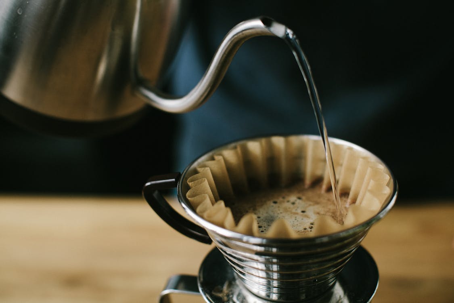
how far between the metal rim seen at (282,241) and the curved spout seen at (213,67)
In millimeters, please. Digits only. -> 106
So how far is the point at (401,18) from the point at (240,202) (millimeters)? Digits only. -> 214
What's the 3D distance the black handle seen at (168,210) to the paper coffee filter seen at (283,173) (millimeters)? Digits only. -> 82
The point at (391,192) is how far from the point at (78,92) (millimeters)? Digits only. -> 197
Estimate depth: the point at (401,18). In millimeters, please. Digits only. -> 499
Camera distance of the curved spout seen at (213,67) (millimeters)? Digits only. -> 348
Camera distance of the metal rim seen at (282,241) (millimeters)? Digits only. -> 292
Determine whether the paper coffee filter seen at (283,173) is located at a distance greater than 200 millimeters from the camera. Reply YES or NO. -> YES
